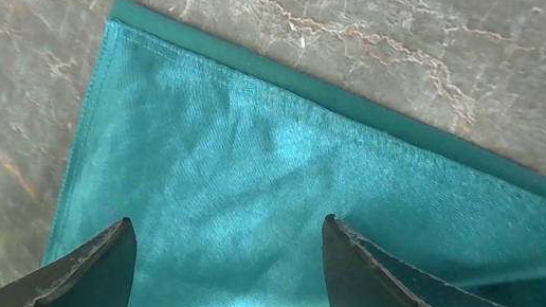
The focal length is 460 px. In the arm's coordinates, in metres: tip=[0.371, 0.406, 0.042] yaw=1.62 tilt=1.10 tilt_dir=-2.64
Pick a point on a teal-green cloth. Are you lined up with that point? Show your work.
Teal-green cloth: pixel (211, 157)
Spot straight below the gripper: (284, 224)
Gap right in the image: about -0.039 m
Gap up in the image: about 0.028 m
Image right, in the arm's axes = (cos(yaw), sin(yaw)) = (cos(1.62), sin(1.62)) = (-0.049, 0.999)
Image up, in the arm's axes = (-sin(yaw), cos(yaw)) = (-0.999, -0.049)
Move = gap right * image right + gap up * image up = -0.039 * (-0.049, 0.999) + 0.028 * (-0.999, -0.049) = (-0.026, -0.040) m
New position = tip + move = (0.371, 0.406) + (-0.026, -0.040) = (0.345, 0.366) m
Length of the move = sqrt((-0.026)^2 + (-0.040)^2) = 0.048 m
Lined up (within 0.02 m)? 0.048 >= 0.02, so no
